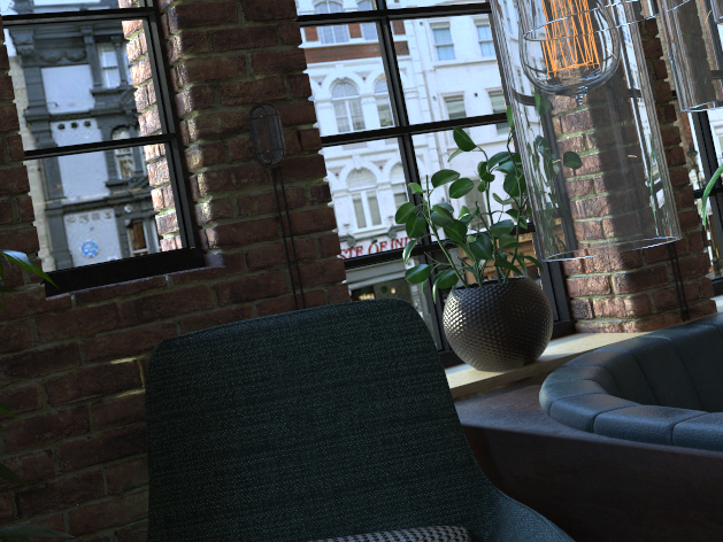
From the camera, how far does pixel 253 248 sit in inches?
91.7

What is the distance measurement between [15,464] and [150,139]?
0.79 metres

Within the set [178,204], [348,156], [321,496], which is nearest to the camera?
[321,496]

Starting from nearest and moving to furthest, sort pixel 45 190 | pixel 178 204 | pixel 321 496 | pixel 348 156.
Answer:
pixel 321 496 → pixel 45 190 → pixel 178 204 → pixel 348 156

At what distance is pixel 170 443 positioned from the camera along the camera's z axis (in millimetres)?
2038

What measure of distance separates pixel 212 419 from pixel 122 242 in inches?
20.3

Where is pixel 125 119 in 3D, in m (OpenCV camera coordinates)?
(-0.55, -0.35, 2.33)

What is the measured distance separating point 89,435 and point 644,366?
4.58 ft

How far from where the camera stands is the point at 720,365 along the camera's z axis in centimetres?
282

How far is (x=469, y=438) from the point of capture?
2260 mm

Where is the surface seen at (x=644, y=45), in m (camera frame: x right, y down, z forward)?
(0.82, -0.66, 3.04)

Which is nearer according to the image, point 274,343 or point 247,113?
point 274,343

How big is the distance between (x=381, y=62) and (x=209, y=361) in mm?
1197

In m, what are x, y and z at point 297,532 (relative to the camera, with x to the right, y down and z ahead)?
(-0.13, 0.50, 2.01)

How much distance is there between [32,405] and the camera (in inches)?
80.2

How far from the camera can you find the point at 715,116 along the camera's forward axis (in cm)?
362

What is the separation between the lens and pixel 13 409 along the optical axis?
2.01 metres

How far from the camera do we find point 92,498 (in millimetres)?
2096

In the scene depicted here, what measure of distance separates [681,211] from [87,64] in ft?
5.83

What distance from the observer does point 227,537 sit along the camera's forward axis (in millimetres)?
2002

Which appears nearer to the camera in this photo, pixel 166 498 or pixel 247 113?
pixel 166 498

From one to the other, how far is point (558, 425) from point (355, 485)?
0.42 meters

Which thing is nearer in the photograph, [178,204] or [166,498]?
[166,498]
